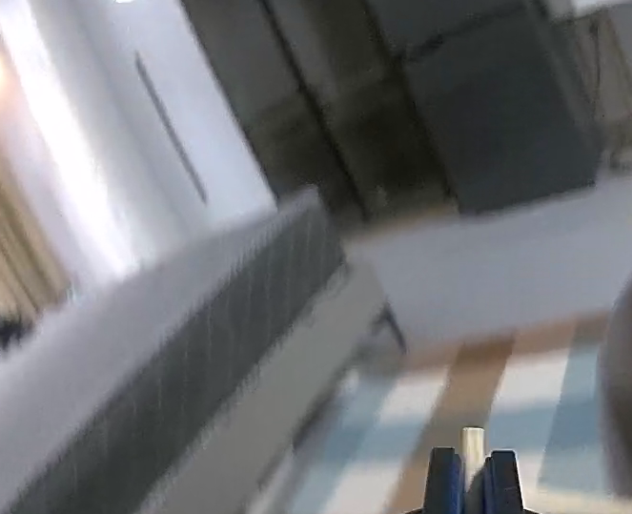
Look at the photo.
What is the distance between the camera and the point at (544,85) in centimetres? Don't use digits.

one hundred sixty-four centimetres

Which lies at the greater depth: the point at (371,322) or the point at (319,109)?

the point at (319,109)

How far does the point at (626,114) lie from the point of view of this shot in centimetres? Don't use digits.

one hundred ninety-two centimetres

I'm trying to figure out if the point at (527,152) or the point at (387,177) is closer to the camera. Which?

the point at (527,152)

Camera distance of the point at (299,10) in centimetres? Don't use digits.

two hundred four centimetres

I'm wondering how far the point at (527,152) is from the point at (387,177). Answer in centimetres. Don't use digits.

fifty-eight centimetres

